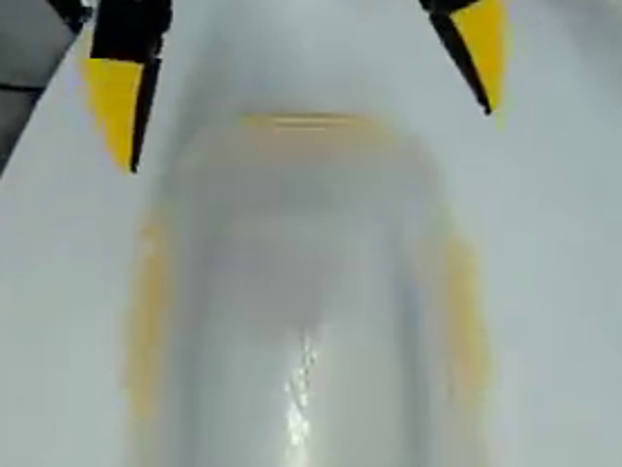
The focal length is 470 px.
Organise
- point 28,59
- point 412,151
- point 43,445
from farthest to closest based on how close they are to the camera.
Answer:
point 28,59 > point 412,151 > point 43,445

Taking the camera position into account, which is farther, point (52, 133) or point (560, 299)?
point (52, 133)

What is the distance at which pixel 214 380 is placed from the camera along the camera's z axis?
0.207m

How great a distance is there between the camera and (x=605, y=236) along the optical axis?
27.3 centimetres

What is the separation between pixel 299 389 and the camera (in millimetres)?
207

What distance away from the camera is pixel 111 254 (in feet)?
0.803

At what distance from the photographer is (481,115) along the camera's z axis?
1.070 ft

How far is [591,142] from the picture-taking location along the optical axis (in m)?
0.327

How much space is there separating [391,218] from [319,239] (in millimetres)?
43

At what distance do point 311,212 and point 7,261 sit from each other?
0.181 meters

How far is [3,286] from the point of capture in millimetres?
232

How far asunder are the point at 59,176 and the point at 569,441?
0.335 metres

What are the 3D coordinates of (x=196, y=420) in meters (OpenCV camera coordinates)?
(-0.052, 0.082, 0.196)

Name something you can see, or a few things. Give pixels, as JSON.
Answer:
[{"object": "clear plastic food container", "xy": [299, 358]}]

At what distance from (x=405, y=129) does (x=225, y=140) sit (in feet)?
0.379

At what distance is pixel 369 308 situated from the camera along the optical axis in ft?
0.761

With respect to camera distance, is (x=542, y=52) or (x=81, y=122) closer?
(x=81, y=122)

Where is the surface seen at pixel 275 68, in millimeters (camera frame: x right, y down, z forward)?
(-25, -125, 342)
